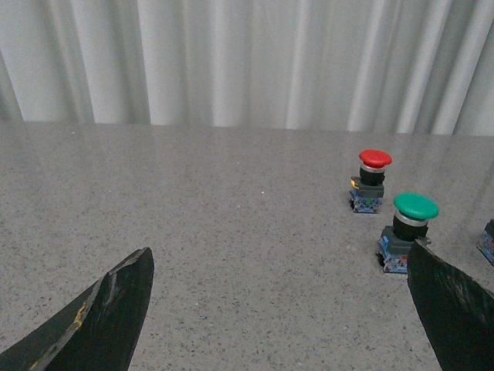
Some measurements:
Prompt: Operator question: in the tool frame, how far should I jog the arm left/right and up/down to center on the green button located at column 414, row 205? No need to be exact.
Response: Right: 14 cm, down: 8 cm.

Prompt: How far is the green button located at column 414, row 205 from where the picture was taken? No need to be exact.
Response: 27 cm.

